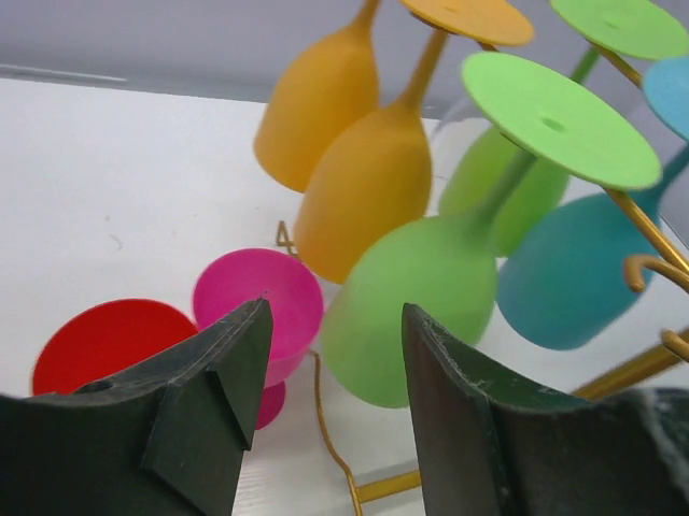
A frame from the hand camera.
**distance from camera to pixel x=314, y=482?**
14.3 inches

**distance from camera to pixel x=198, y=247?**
18.7 inches

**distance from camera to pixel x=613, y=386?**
7.4 inches

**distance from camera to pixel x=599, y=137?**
5.5 inches

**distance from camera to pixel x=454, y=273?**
7.2 inches

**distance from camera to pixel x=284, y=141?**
11.5 inches

